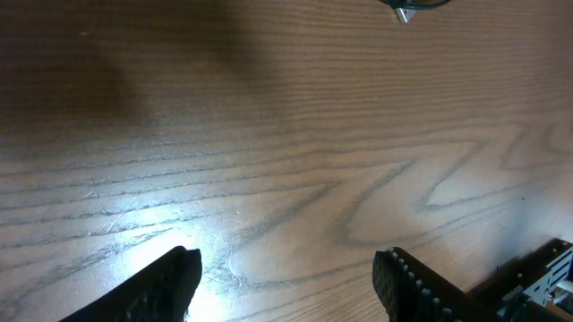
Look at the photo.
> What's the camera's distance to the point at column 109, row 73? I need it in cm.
12.8 cm
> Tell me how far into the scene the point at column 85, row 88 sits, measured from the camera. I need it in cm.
12.5 cm
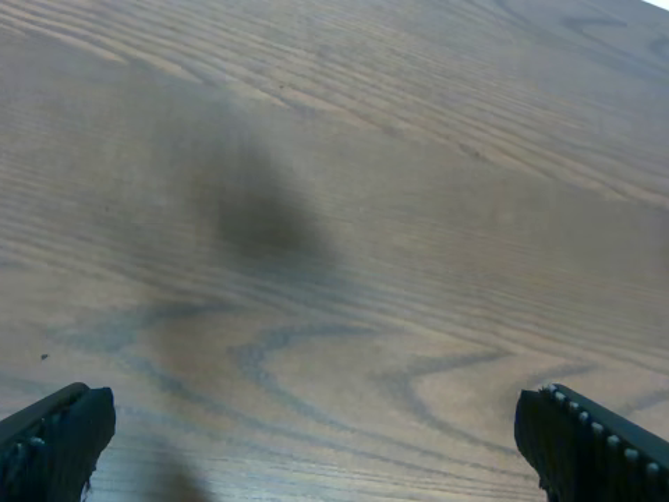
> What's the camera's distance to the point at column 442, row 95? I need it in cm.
44.9 cm
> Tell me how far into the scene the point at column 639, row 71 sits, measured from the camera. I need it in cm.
56.8 cm
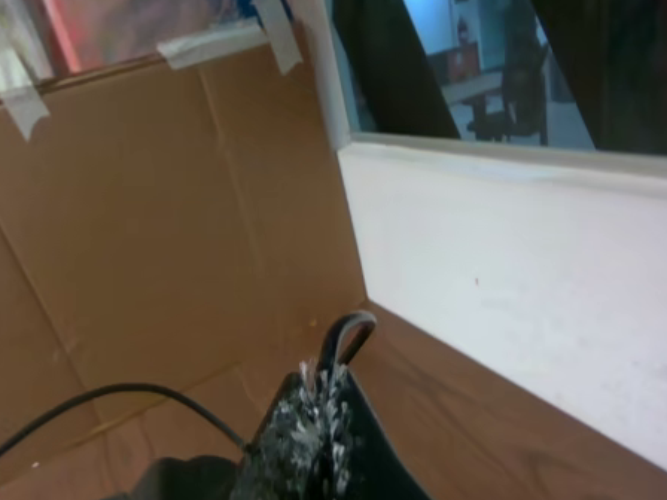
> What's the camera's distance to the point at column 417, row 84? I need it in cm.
73.6 cm
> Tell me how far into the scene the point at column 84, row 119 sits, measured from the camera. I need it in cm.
71.5 cm
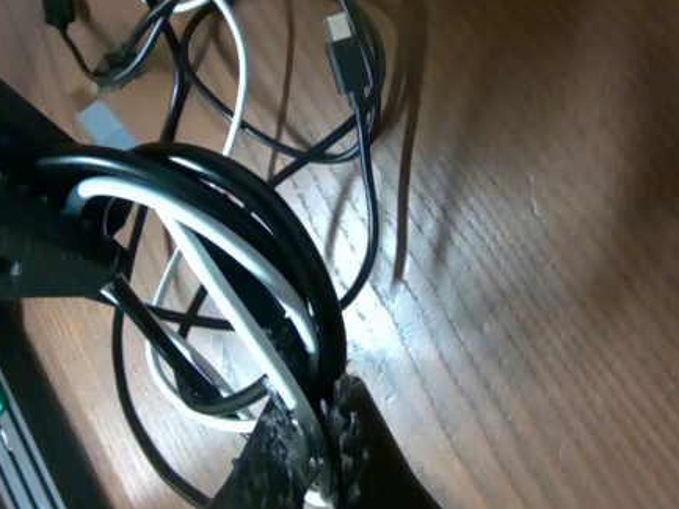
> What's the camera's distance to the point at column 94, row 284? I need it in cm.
9.0 cm
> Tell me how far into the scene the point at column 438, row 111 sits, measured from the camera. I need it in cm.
17.2 cm
